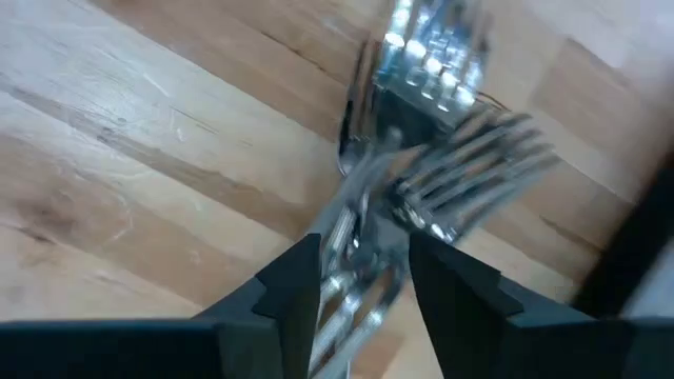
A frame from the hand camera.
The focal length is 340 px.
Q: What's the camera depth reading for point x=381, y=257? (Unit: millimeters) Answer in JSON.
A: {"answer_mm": 136}
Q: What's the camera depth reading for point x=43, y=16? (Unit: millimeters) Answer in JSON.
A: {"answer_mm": 121}
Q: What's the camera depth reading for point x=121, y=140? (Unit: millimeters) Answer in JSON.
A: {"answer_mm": 131}
